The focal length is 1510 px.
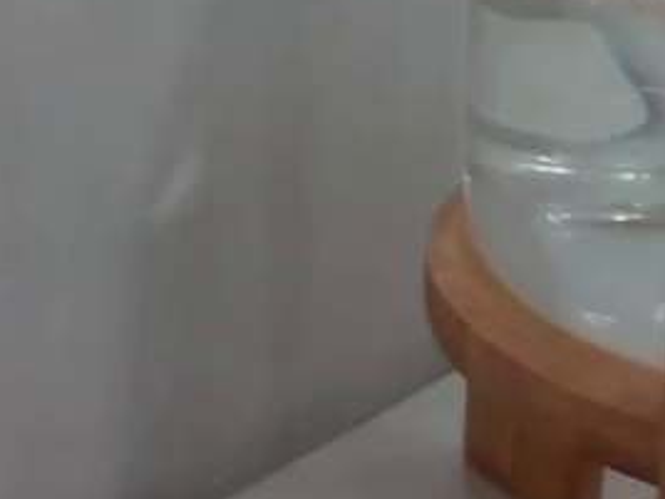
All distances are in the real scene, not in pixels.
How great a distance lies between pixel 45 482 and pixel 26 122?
8.9 cm

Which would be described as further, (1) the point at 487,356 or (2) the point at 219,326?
(2) the point at 219,326

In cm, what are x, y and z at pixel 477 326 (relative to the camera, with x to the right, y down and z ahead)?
(2.6, 1.4, 26.6)

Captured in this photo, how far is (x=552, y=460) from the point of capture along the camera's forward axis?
0.374m

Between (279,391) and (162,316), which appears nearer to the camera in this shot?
(162,316)

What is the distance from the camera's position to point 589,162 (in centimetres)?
24.0

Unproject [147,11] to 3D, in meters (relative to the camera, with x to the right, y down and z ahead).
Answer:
(-0.041, -0.053, 0.337)

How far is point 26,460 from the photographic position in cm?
35.1

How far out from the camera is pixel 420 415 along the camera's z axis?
16.80 inches

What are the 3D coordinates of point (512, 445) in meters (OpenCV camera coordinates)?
(0.045, 0.050, 0.383)

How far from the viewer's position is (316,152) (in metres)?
0.390

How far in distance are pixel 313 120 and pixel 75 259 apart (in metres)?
0.077

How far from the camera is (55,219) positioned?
337 millimetres

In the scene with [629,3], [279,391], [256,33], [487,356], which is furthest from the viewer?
[279,391]

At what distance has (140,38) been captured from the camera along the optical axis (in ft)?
1.109

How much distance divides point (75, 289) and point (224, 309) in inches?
1.91

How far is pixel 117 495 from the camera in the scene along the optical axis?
1.233ft

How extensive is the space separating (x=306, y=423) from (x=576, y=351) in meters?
0.175

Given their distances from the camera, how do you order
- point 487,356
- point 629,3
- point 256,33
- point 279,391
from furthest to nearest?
point 279,391 → point 256,33 → point 487,356 → point 629,3

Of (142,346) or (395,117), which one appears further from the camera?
(395,117)

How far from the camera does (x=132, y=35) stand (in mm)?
337

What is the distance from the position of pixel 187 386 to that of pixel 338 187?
0.218 feet

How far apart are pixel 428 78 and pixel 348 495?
0.115 metres
